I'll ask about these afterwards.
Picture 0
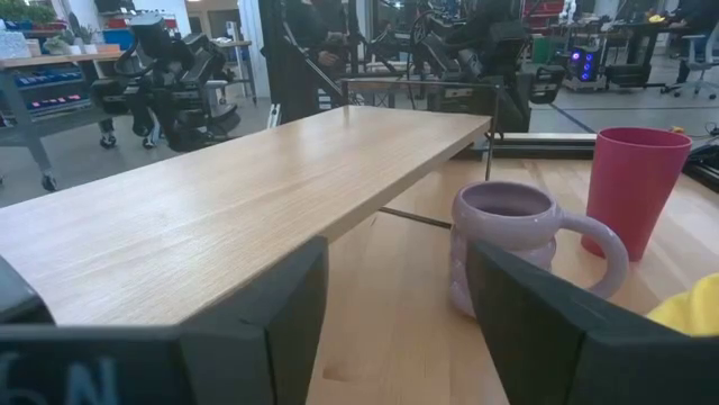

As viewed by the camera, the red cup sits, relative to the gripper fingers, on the right.
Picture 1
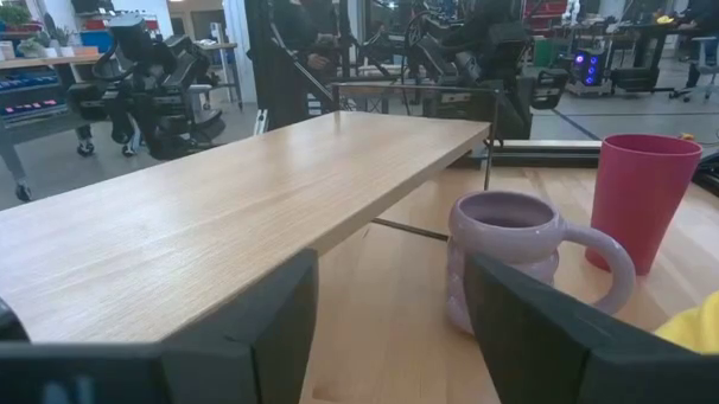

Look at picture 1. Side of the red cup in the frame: right.
